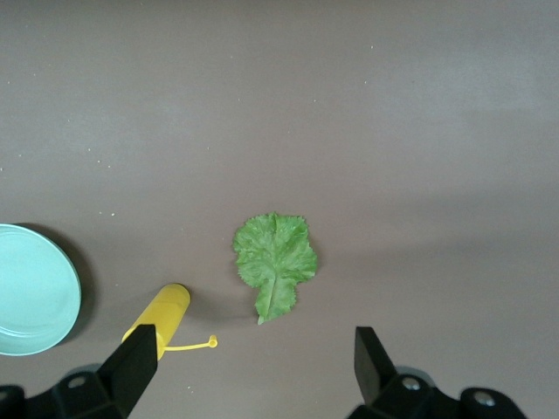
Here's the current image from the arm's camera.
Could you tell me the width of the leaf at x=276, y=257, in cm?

Roughly 11.2 cm.

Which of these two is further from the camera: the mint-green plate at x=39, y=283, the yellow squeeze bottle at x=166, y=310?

It would be the mint-green plate.

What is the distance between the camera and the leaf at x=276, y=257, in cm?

Roughly 49.2 cm from the viewpoint.

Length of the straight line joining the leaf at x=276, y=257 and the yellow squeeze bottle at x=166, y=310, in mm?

Roughly 164 mm.

